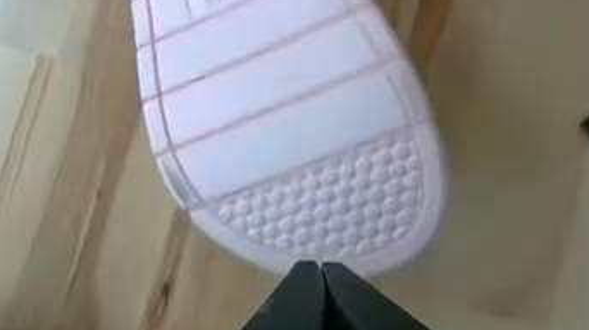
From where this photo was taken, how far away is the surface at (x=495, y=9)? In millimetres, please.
Its depth is about 271 millimetres.

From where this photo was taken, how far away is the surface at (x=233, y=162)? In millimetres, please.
Its depth is about 206 millimetres.

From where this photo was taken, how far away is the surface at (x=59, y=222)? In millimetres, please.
Its depth is about 287 millimetres.

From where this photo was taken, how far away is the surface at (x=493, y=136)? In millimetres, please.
Its depth is about 261 millimetres.

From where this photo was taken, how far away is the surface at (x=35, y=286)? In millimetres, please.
Its depth is about 282 millimetres.

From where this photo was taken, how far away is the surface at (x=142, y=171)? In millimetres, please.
Its depth is about 285 millimetres.

